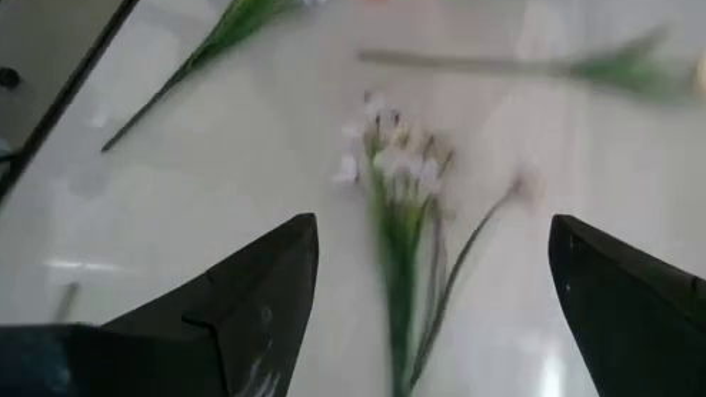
The white spray located at (390, 170) lies to the gripper's left.
From where the picture was taken, the white spray located at (390, 170) is about 324 millimetres away.
